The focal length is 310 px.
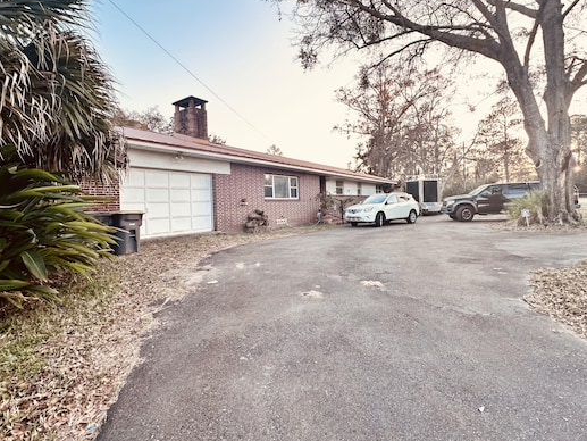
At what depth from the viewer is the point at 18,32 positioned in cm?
292

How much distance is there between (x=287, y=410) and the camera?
196cm

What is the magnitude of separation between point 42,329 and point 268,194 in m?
10.3

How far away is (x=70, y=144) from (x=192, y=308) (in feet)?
8.49

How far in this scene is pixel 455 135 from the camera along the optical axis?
2635 centimetres

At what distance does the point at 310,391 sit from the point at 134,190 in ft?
26.1

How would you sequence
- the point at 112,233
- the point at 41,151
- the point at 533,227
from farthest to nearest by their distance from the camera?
1. the point at 533,227
2. the point at 112,233
3. the point at 41,151

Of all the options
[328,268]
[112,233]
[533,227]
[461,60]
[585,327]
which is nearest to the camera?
[585,327]

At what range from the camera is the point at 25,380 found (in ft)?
7.46

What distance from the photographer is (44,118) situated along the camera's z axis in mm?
3178

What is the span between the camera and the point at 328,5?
920 cm

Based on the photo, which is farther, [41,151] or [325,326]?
[41,151]

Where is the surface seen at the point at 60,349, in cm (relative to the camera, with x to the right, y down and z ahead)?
(-197, 108, 272)

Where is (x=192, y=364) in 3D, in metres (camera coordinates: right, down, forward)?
(-0.80, 1.14, 2.54)

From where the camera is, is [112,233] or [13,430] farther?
[112,233]

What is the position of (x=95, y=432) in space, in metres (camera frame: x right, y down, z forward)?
(-1.13, 1.21, 1.86)

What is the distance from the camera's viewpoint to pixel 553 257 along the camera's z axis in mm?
5830

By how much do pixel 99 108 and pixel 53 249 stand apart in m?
1.93

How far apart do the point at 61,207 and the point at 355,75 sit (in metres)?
11.1

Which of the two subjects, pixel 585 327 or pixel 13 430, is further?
pixel 585 327

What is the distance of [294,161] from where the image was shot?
598 inches

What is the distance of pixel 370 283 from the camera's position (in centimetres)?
453

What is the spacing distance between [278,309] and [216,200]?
7.74 meters
